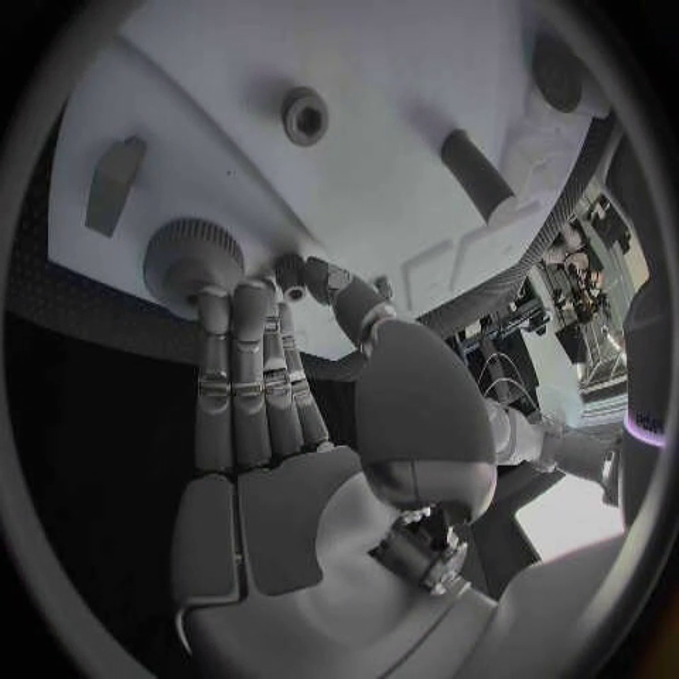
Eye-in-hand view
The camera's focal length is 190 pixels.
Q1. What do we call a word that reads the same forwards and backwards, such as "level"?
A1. A word that reads the same in both directions is called a palindrome.

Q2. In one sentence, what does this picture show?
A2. It shows a fisheye view of a robotic hand handling a small dark part on a light board with several other parts on it.

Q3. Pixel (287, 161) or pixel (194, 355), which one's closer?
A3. Measured from the camera, the closer of pixel (194, 355) and pixel (287, 161) is pixel (287, 161).

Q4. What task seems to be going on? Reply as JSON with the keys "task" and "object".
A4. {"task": "grasping or placing a part on a board", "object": "small dark cylindrical part"}

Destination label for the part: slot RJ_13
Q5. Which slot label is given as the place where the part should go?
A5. The part should go to slot RJ_13.

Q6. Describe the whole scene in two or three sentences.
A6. A grey robotic hand with jointed fingers reaches over a pale board, its thumb and fingers around a small dark cylindrical part. The board also holds a ridged round part, a ring-shaped part with a hexagonal hole, and other dark pieces. Cluttered equipment and part of a robot arm with a glowing purple band are visible on the right.

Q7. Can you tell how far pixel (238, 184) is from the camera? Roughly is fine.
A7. The camera sees pixel (238, 184) at a depth of 0.07 m.

